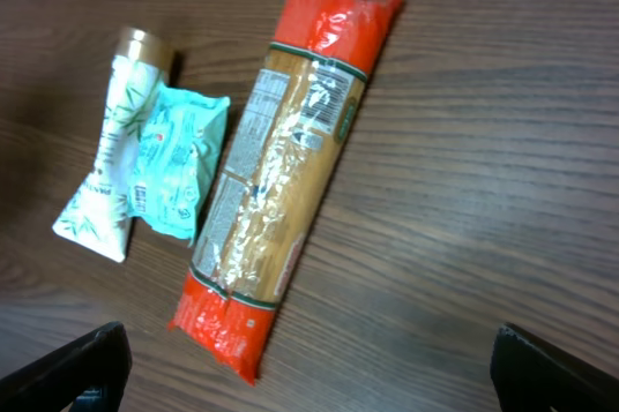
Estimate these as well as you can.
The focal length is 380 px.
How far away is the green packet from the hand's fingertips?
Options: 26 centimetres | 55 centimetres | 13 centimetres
26 centimetres
